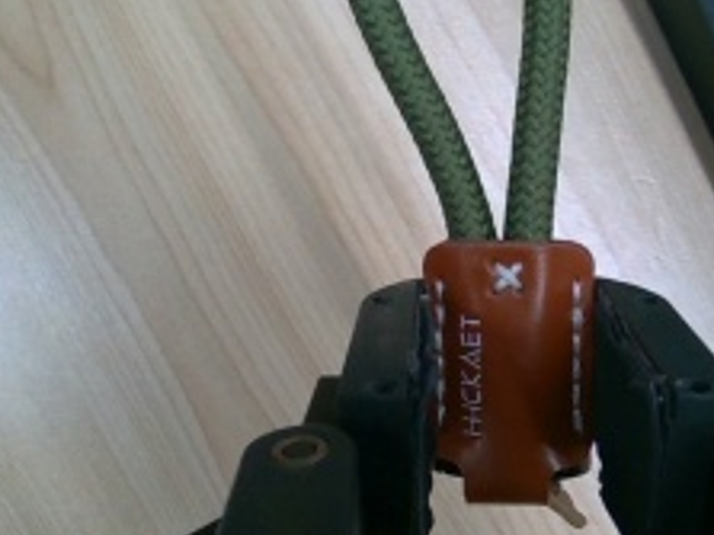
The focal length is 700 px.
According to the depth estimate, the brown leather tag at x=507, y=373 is 89 mm from the camera.
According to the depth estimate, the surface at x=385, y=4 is 95 mm from the camera.
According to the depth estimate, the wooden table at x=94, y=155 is 235 mm from the camera.
